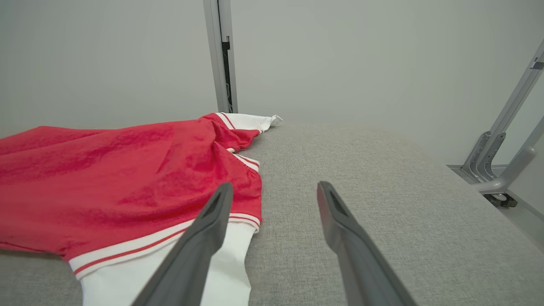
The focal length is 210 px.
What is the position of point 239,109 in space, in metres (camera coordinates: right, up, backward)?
(-0.113, 0.202, -0.726)

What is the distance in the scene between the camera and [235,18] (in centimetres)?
58.1

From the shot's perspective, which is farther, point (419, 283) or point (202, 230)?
point (419, 283)

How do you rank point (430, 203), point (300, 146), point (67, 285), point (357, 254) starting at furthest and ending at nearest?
point (300, 146), point (430, 203), point (67, 285), point (357, 254)

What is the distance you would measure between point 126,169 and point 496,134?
1178 mm

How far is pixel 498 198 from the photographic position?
2.590 ft

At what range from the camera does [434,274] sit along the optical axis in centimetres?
18.4

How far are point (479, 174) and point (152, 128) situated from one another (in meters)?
1.209

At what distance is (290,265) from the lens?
181mm

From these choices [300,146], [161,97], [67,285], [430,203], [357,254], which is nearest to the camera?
[357,254]

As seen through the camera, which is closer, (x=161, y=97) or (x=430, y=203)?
(x=430, y=203)

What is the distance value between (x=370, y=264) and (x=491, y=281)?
0.218m

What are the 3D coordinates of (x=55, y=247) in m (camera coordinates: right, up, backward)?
(-0.180, -0.066, -0.167)

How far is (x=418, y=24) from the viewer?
59.9 cm

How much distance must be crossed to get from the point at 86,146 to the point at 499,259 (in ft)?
1.614

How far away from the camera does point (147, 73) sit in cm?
63.8

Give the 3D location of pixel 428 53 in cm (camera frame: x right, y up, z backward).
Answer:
(48.9, 35.9, -64.3)

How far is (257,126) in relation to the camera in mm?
373

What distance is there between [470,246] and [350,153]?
18.4cm

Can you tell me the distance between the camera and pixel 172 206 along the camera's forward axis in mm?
202

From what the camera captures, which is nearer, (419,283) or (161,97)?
(419,283)

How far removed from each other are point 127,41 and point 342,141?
0.662m

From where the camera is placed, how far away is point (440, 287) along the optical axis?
0.575ft
